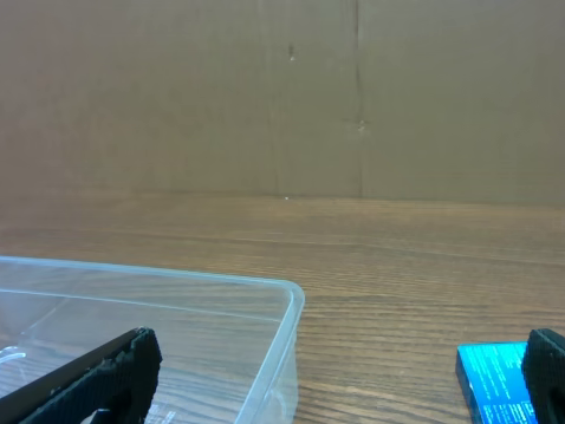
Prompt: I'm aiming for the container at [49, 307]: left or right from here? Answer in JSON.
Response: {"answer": "left"}

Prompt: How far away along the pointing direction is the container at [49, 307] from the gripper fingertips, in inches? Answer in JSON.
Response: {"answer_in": 7.5}

